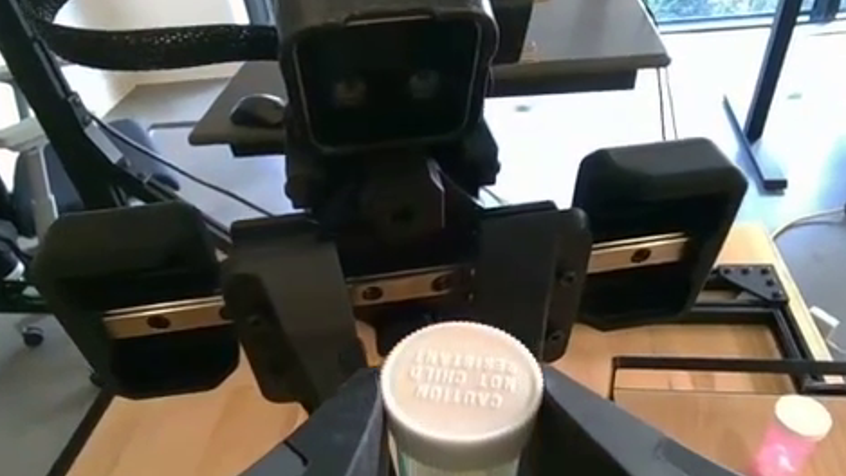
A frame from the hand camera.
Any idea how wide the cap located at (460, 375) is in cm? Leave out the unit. 2.5
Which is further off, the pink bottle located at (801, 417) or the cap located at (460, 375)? pink bottle
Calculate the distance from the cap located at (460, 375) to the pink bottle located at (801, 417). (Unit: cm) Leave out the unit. 30.5
